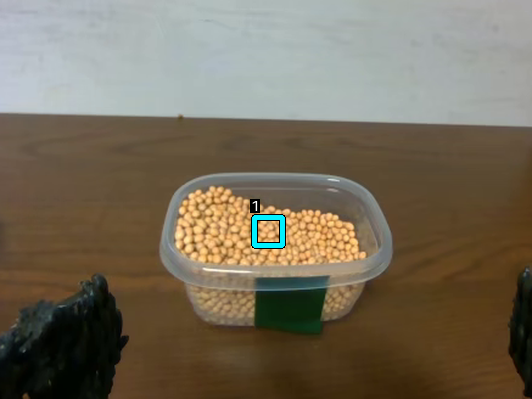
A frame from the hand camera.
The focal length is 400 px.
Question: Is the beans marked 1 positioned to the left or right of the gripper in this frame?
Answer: From what I can see, left.

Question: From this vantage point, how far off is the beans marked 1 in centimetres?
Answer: About 30.1 centimeters from the camera.

